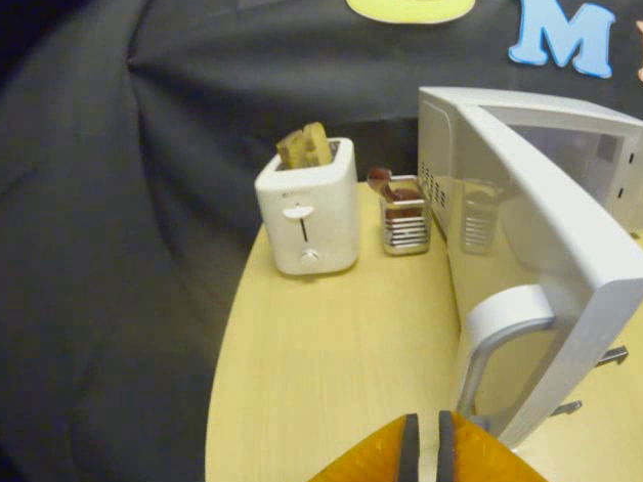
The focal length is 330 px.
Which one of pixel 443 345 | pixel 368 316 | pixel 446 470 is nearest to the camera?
pixel 446 470

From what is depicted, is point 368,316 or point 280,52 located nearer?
point 368,316

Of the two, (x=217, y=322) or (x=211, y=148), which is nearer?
(x=211, y=148)

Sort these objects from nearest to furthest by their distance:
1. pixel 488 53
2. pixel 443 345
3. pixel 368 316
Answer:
pixel 443 345
pixel 368 316
pixel 488 53

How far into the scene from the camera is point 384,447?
10.0 centimetres

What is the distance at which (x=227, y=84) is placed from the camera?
629 millimetres

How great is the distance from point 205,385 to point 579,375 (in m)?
0.915

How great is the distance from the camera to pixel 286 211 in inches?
17.16

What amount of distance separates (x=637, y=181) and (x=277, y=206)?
0.619 metres

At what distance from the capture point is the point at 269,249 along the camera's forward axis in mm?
597

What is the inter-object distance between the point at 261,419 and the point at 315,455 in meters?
0.077

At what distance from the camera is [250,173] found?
75.4cm

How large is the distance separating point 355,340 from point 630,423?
35.1 centimetres

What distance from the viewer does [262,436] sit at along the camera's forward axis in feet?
0.944

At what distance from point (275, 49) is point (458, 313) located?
68.4 centimetres

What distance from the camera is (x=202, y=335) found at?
34.45 inches

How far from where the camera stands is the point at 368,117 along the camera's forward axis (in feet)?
2.243

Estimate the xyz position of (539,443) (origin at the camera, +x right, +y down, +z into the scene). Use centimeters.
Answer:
(19.2, 22.4, 20.4)

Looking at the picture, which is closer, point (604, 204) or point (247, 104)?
point (604, 204)

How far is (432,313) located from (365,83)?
56.3cm

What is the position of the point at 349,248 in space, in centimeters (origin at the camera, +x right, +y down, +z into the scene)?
(4.1, 1.2, 47.9)

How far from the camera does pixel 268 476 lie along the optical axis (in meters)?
0.245

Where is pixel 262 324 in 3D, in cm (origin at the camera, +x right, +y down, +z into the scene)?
(-8.6, 12.5, 43.4)
